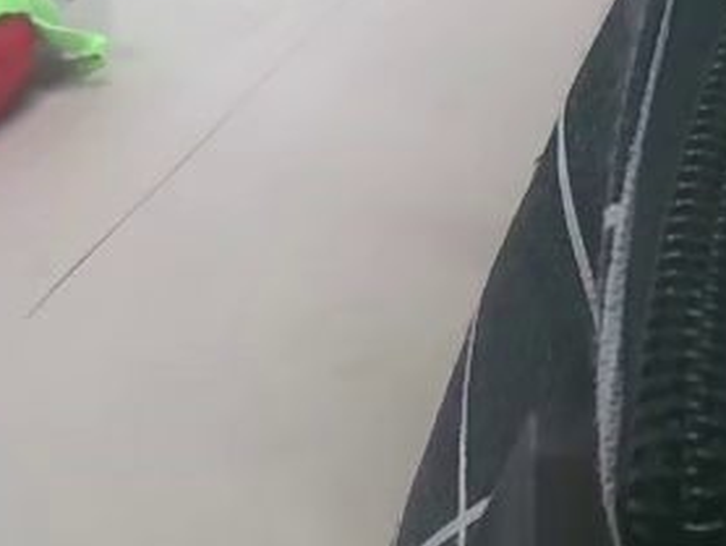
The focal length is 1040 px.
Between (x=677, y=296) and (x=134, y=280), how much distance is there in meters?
0.224

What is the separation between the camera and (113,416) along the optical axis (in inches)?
9.30

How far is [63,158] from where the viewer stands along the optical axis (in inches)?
13.29

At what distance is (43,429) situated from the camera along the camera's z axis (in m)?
0.241

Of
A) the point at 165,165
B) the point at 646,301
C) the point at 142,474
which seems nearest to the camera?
the point at 646,301

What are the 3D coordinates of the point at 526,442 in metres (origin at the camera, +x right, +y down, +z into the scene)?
(0.011, 0.012, 0.072)

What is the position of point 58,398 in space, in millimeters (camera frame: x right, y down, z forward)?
(-68, 29, 248)

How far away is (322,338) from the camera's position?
0.756ft

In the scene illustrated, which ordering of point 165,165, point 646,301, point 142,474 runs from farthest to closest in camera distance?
point 165,165 → point 142,474 → point 646,301

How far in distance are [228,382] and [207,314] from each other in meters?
0.027

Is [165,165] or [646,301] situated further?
[165,165]

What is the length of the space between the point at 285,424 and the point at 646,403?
0.157 meters

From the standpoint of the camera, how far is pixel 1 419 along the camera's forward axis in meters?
0.250

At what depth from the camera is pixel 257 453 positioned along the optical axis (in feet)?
0.692

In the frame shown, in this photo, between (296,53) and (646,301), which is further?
(296,53)

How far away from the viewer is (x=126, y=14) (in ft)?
1.335

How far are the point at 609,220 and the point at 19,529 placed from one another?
7.09 inches

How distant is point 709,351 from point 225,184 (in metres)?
0.242

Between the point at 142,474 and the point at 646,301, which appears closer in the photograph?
the point at 646,301

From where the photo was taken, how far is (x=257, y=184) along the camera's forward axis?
289 mm

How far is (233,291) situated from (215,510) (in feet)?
0.217

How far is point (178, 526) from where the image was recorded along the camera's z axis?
0.203 m

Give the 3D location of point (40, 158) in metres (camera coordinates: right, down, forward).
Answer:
(-0.097, -0.035, 0.342)
